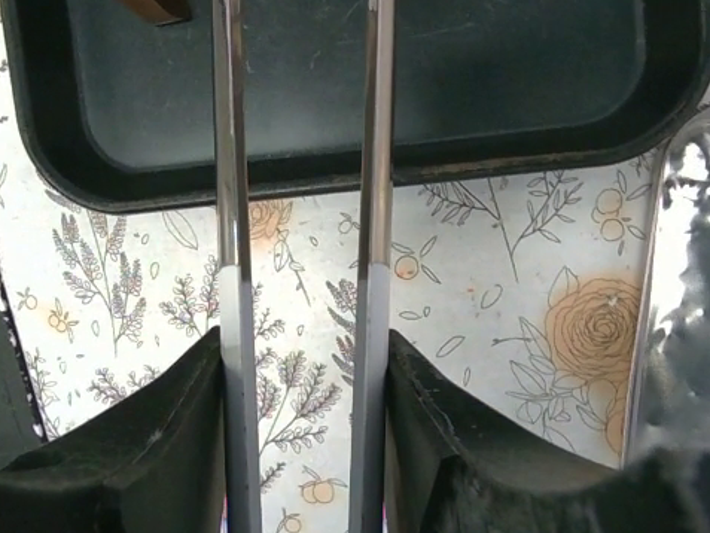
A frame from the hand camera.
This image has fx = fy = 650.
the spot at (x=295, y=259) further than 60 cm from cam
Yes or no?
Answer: no
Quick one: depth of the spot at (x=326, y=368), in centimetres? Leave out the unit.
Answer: 25.9
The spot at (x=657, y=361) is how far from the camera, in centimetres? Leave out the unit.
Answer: 24.6
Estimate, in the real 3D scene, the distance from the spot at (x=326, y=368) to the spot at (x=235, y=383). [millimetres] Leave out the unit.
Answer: 141
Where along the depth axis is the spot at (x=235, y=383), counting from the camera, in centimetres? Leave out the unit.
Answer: 12.0
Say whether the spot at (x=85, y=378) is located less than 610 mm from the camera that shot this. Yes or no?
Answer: yes
